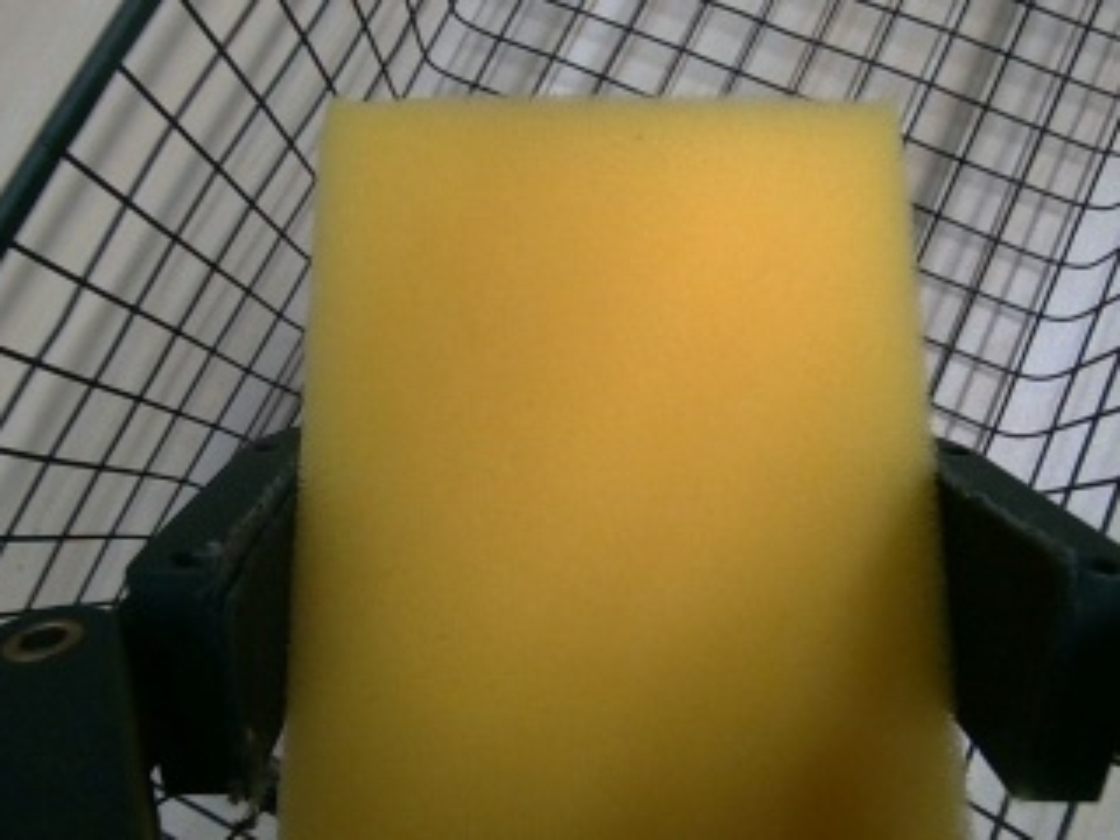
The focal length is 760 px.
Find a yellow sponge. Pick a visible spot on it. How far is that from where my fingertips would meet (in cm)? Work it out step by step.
Where the fingertips would meet: at (601, 463), depth ≈ 11.2 cm
Yellow sponge: at (617, 652), depth ≈ 7.6 cm
Forward = object depth − fingertip depth = 7.6 − 11.2 = -3.6 cm
Right of the fingertips ≈ -0.2 cm
Down from the fingertips ≈ 1.7 cm
Total distance = √(forward² + right² + down²) = √((-3.6)² + (-0.2)² + 1.7²) = 4.0 cm
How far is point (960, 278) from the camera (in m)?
0.15
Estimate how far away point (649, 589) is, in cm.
7.7
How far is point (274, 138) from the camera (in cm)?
16.9
